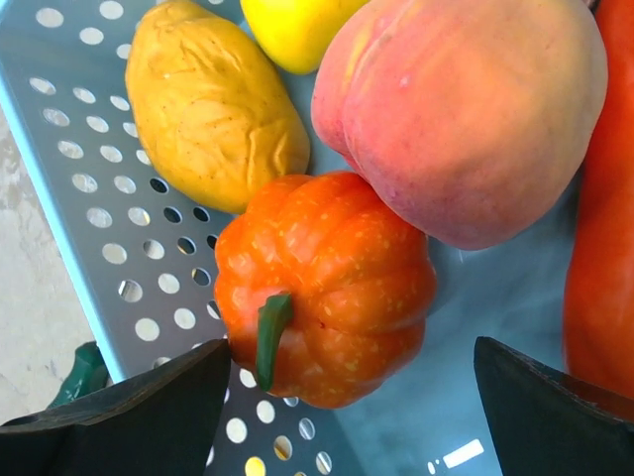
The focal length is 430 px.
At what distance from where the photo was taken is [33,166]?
15.5 cm

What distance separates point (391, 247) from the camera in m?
0.120

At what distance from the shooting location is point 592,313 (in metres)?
0.113

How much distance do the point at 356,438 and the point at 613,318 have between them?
119 mm

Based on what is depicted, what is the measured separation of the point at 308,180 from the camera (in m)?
0.147

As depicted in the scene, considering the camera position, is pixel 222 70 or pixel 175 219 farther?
pixel 175 219

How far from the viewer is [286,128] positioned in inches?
6.66

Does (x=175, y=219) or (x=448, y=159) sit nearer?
(x=448, y=159)

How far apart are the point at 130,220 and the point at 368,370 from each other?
10.6 cm

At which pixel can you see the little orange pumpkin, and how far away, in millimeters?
(326, 288), 120 millimeters

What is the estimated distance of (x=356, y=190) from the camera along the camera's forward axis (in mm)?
130

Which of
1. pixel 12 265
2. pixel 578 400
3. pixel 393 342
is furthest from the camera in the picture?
pixel 12 265

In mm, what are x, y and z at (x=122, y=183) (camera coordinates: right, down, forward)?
(-76, -21, 176)

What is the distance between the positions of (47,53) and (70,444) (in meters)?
0.167

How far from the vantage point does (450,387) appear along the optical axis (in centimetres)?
16.5

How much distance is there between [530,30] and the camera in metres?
0.089

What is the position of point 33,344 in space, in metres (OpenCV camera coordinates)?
(-0.194, 0.073, 0.311)

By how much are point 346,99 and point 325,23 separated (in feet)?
0.207

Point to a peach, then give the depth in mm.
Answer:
(465, 108), 87 mm

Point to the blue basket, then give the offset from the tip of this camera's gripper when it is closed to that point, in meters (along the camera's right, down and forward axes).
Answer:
(108,233), offset (-0.085, -0.039, 0.013)
